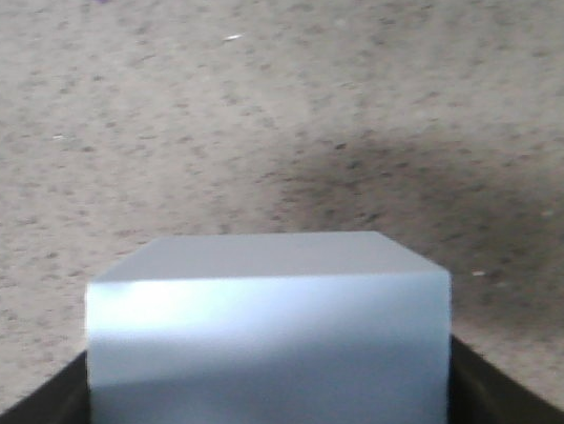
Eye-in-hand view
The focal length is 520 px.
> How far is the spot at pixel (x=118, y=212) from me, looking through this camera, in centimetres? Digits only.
22.5
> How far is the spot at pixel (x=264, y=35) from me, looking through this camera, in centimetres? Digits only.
22.1
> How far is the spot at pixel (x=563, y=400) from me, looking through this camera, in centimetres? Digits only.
20.7
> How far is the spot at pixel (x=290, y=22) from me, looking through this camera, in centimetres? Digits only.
22.1
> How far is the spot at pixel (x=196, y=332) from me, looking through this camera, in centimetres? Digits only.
8.5
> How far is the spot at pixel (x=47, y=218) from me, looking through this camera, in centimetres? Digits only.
22.7
